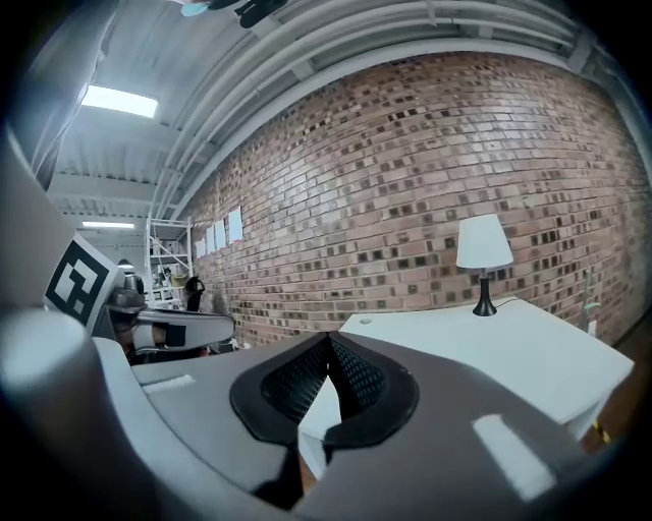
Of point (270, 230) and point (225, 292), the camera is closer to point (270, 230).
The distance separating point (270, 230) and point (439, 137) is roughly 112.2 centimetres.
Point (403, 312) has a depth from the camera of 64.0 centimetres.
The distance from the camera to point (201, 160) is 150.9 centimetres.
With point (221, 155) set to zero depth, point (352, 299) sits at -66.3 centimetres.
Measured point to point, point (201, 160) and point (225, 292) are 181.4 centimetres apart.
